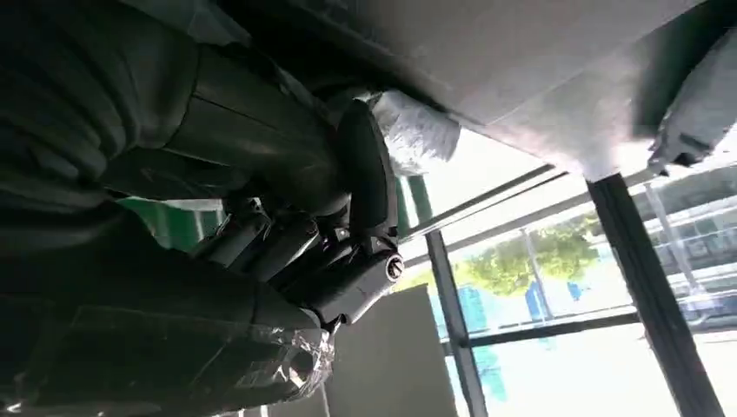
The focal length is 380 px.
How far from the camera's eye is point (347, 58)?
0.18 m

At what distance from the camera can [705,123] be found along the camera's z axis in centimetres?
29.3

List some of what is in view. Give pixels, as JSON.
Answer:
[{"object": "white bag", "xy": [418, 130]}]
